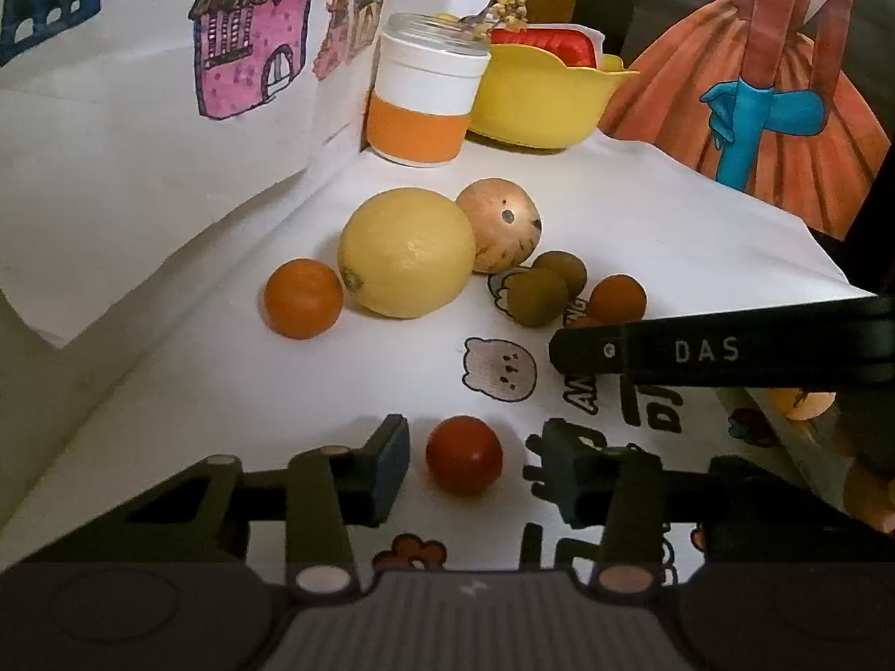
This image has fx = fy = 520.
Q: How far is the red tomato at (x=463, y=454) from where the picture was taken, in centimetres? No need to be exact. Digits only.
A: 15
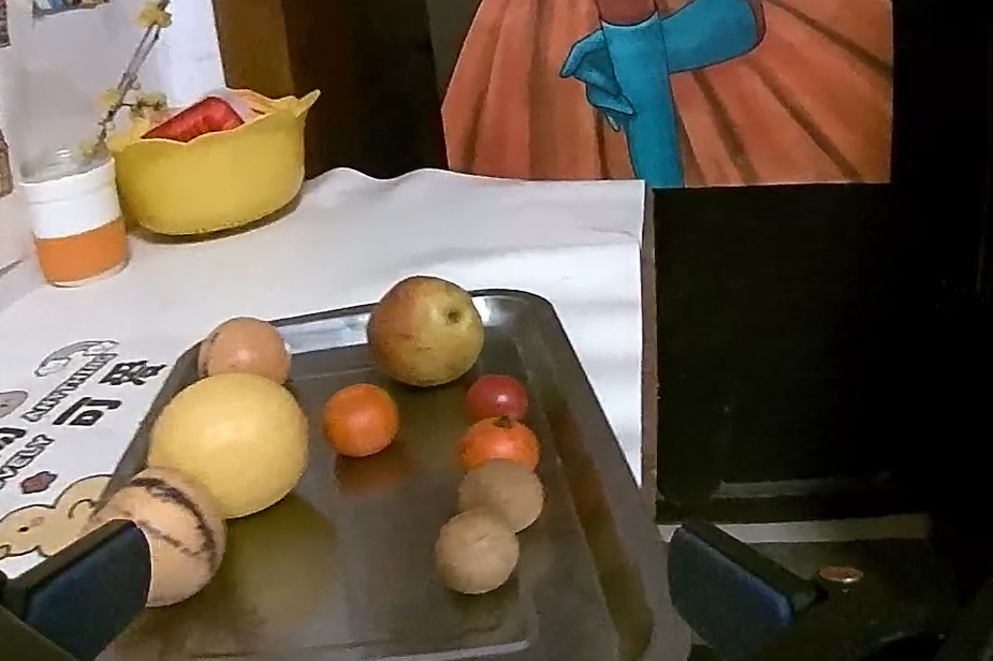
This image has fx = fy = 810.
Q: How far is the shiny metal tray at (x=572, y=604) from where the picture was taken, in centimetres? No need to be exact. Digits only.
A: 24
